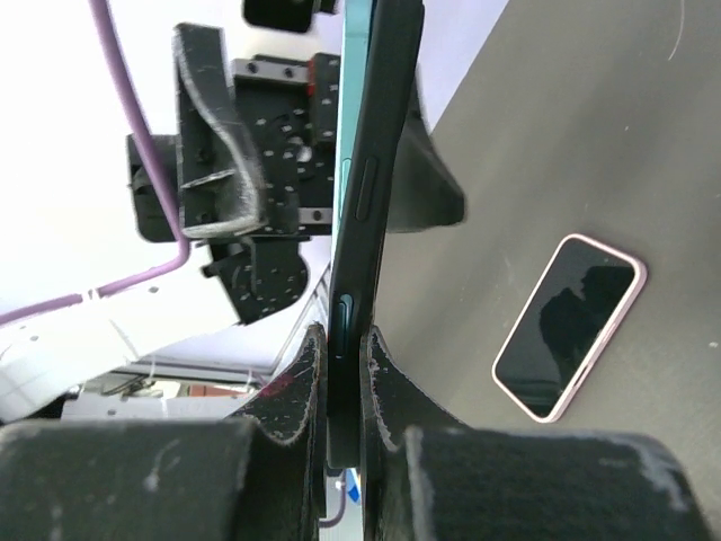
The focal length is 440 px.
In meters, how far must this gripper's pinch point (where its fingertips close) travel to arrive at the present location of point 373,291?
0.029

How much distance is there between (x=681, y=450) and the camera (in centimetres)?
28.7

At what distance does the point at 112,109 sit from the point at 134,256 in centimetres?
21.0

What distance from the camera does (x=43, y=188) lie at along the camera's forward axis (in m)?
0.536

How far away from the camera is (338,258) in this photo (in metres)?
0.121

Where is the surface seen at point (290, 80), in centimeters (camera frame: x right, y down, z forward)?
(-3.9, -10.6, 24.2)

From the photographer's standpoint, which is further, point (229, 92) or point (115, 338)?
point (115, 338)

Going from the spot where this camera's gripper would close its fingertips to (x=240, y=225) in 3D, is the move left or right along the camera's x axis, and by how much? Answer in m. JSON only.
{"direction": "left", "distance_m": 0.045}

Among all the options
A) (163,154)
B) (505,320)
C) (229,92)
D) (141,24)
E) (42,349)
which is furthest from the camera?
(141,24)

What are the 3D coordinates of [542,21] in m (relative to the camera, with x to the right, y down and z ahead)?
(0.192, -0.266, 0.460)

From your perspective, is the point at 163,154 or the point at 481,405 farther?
the point at 481,405

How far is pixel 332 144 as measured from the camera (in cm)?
24.8

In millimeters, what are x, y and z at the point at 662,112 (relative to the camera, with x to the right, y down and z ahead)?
(234, -125, 338)

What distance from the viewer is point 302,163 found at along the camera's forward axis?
24.9cm

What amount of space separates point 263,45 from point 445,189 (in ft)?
1.375

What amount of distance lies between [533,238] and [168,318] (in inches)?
12.88

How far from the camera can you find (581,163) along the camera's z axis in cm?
38.9

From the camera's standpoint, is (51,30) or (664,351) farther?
(51,30)

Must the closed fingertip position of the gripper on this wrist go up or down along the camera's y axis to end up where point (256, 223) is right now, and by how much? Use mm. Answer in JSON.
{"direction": "up", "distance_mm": 39}

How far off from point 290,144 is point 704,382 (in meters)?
0.301

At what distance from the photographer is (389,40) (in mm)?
107

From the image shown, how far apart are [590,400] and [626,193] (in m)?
0.167

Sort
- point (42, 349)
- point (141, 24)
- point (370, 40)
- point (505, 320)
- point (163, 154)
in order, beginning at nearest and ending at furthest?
1. point (370, 40)
2. point (163, 154)
3. point (42, 349)
4. point (505, 320)
5. point (141, 24)

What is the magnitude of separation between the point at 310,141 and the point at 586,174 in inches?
10.34

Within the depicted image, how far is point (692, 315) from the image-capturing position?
296mm

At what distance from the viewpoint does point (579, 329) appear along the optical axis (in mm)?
350

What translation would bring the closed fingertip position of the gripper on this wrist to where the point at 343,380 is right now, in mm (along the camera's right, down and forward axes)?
(0, 3, -53)
